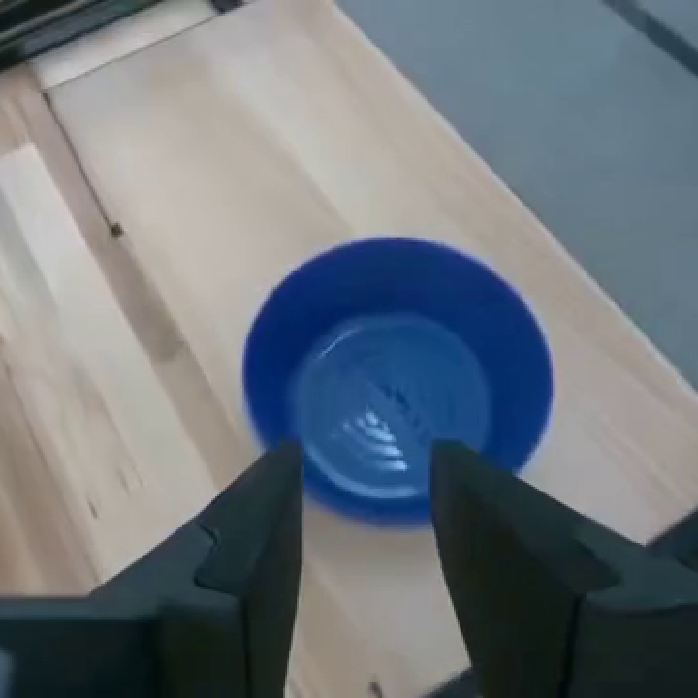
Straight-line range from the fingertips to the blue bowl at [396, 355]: 18.8 cm.
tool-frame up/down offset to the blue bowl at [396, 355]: 4.8 cm down.
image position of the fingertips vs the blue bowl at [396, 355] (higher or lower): Lower.
